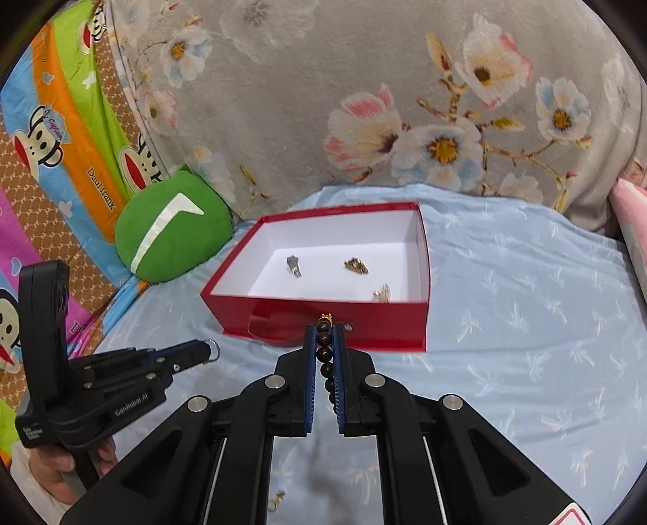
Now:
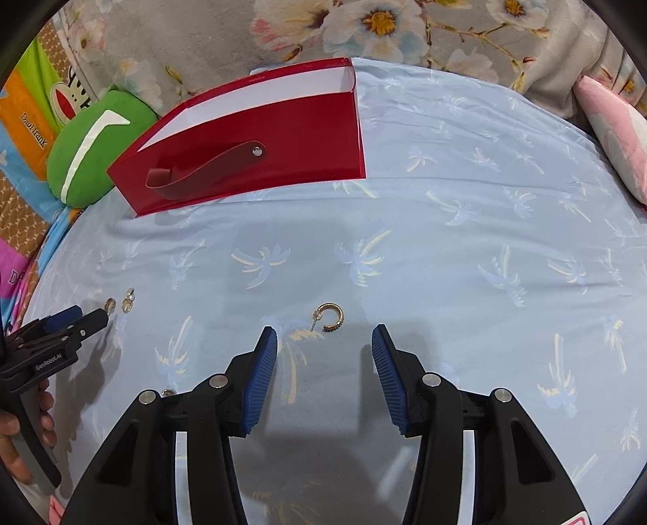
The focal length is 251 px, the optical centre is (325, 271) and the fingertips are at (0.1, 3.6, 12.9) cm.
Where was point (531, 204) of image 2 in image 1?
[545, 365]
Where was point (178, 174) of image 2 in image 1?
[276, 327]
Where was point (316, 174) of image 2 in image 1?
[389, 343]
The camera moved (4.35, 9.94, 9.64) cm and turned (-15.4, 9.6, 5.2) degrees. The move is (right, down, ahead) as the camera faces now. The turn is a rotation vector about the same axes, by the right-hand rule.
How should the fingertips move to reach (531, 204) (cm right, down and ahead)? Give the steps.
Same point in image 1: (545, 365)
Lens distortion: too large to triangulate
Depth: about 18.4 cm
Right of the camera: about 21.0 cm
Down from the camera: about -6.9 cm
Offset = (right, down, depth) - fingertips = (21.0, -6.9, 18.4) - (0.1, 3.6, 12.9) = (20.9, -10.5, 5.5) cm
Between the fingers? no
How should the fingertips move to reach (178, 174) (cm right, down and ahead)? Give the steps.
Same point in image 1: (276, 327)
Lens distortion: too large to triangulate
Depth: about 23.1 cm
Right of the camera: about -16.4 cm
Down from the camera: about -10.9 cm
Offset = (right, down, depth) - fingertips = (-16.4, -10.9, 23.1) - (0.1, 3.6, 12.9) = (-16.5, -14.5, 10.2) cm
Between the fingers? no
